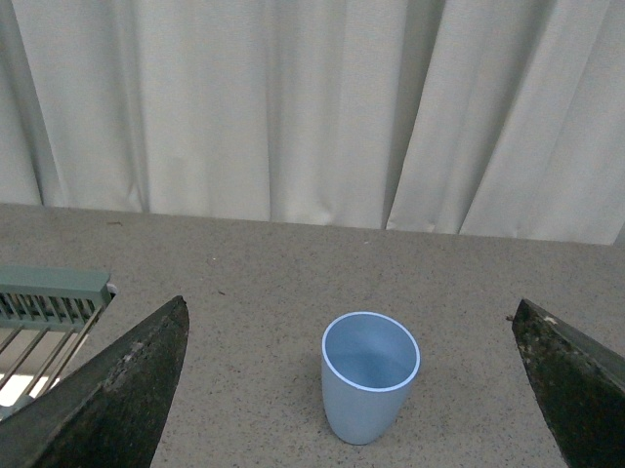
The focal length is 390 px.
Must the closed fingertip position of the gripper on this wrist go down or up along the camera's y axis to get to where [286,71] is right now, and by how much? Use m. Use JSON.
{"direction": "up", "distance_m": 0.256}

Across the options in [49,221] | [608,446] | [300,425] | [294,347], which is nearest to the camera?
[608,446]

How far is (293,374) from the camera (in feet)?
1.34

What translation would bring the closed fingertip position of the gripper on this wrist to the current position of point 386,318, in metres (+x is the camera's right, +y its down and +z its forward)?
(0.056, 0.047, 0.240)

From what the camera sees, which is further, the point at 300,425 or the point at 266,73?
the point at 266,73

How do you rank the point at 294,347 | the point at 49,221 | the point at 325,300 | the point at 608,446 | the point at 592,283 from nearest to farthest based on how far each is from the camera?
the point at 608,446 → the point at 294,347 → the point at 325,300 → the point at 592,283 → the point at 49,221

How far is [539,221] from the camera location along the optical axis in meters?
0.65

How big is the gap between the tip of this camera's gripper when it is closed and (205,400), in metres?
0.33

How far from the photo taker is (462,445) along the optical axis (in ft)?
1.18

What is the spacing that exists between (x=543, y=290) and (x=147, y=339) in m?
0.60

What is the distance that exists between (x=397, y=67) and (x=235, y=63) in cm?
21.9

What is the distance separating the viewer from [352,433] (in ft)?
1.09

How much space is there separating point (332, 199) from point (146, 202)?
0.32m

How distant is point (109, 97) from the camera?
57.6 centimetres

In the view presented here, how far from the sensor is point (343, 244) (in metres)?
0.62

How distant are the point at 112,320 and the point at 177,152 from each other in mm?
276

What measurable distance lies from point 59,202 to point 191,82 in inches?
13.58

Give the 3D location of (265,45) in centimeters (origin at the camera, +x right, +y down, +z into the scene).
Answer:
(-6.3, -26.4, 52.5)

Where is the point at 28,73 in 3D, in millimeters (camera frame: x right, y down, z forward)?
(-414, -244, 565)

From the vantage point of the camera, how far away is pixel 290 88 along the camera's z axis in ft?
1.81

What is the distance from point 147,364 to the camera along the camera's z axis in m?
0.08

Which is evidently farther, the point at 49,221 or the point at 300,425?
the point at 49,221

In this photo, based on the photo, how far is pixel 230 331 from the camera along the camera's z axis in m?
0.46

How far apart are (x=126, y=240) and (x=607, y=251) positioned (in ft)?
2.58

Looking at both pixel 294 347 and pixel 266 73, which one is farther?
pixel 266 73

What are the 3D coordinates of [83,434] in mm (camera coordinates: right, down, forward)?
(-37, 31, 62)

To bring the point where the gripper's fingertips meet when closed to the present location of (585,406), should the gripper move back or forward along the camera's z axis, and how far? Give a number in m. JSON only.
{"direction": "back", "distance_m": 0.026}
